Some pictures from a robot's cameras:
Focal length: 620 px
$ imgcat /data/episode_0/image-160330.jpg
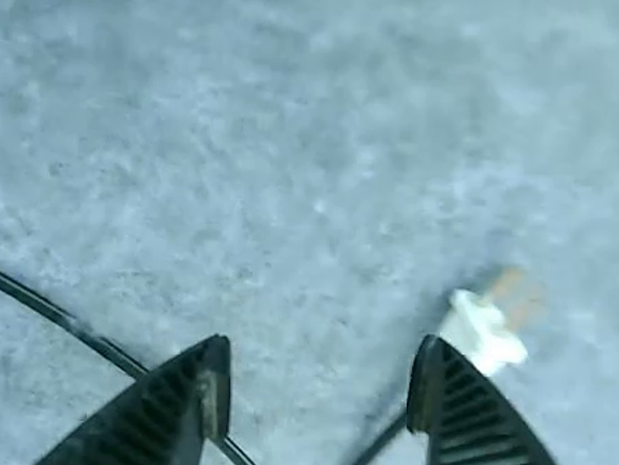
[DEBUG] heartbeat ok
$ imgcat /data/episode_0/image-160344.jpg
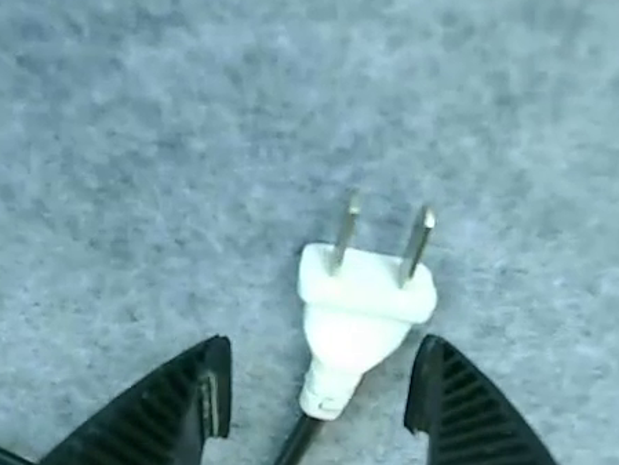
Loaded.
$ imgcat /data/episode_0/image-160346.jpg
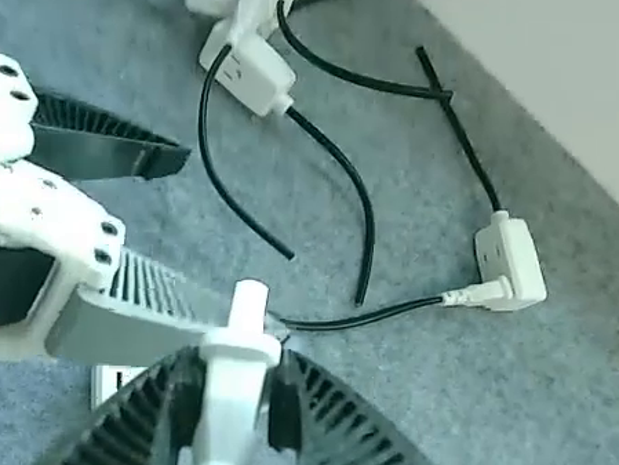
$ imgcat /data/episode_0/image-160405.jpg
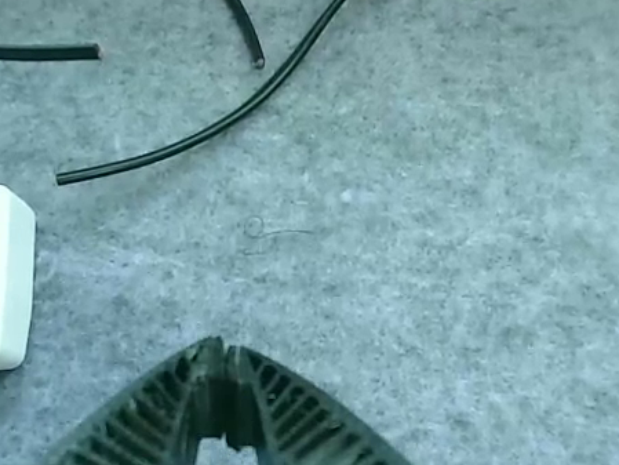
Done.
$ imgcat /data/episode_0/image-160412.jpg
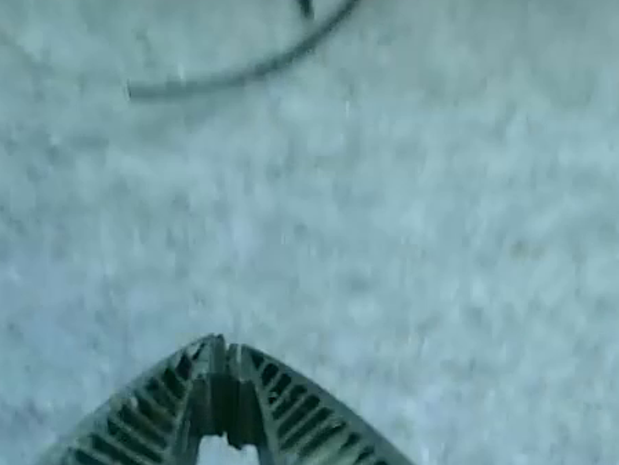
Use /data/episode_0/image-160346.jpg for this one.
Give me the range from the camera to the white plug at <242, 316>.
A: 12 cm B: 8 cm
A
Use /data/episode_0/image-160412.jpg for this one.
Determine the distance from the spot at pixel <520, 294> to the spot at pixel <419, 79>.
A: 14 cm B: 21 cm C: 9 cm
C
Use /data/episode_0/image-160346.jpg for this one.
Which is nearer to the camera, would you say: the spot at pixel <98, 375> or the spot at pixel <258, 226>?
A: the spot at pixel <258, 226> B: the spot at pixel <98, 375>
B
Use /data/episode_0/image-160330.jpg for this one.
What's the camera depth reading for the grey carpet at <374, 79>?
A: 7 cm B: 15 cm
B
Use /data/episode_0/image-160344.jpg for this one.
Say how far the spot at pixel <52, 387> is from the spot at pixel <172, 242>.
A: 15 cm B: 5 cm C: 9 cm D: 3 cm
B
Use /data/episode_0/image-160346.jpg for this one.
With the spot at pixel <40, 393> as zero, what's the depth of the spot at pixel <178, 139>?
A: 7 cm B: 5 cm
A
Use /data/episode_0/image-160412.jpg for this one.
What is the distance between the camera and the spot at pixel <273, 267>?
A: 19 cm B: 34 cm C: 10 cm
A
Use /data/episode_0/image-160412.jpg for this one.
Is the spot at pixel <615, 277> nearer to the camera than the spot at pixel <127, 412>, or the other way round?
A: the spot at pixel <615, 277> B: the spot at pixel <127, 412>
B
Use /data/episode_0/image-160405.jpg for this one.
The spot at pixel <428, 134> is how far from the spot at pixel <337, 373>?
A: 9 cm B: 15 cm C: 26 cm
A
